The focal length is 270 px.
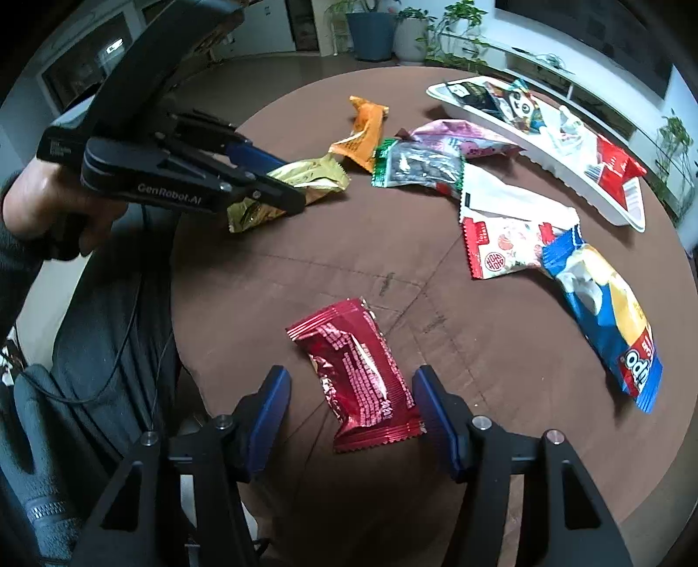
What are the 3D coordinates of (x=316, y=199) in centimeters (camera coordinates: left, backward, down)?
(2.4, -18.4, -7.4)

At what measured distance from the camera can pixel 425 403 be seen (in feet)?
0.315

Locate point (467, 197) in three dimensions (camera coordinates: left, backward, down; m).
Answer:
(-0.078, -0.157, -0.069)

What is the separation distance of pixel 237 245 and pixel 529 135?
317 mm

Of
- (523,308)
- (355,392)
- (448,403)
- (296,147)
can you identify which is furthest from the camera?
(296,147)

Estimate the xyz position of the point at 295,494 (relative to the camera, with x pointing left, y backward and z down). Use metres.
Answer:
(0.027, -0.106, 0.097)

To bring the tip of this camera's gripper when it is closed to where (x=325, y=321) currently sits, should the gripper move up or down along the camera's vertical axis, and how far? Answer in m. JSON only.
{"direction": "up", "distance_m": 0.027}

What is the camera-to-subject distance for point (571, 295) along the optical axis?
127 millimetres

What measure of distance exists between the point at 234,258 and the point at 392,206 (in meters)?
0.115

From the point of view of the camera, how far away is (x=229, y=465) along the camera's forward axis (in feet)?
0.198

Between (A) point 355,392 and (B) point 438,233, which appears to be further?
(B) point 438,233

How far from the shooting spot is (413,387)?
112mm

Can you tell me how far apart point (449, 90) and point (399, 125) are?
7.5 centimetres

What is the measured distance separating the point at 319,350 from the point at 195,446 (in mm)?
71

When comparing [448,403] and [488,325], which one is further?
[488,325]

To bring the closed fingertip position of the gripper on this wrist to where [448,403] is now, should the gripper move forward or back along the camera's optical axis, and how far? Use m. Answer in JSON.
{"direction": "back", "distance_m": 0.045}

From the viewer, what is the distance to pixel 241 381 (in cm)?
13.3

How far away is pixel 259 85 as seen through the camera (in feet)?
5.479

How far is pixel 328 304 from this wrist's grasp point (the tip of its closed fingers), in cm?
4.2

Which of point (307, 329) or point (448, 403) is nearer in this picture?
point (448, 403)

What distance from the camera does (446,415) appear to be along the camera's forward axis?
79 mm

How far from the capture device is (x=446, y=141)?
0.190 metres

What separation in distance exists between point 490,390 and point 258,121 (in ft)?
1.258

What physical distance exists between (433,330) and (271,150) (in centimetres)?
24.8

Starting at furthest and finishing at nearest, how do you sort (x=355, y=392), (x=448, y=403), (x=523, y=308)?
(x=523, y=308) → (x=355, y=392) → (x=448, y=403)

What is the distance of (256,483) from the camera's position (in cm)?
11.1

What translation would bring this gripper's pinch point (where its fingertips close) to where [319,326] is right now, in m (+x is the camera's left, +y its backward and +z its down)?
(0.015, 0.006, -0.025)
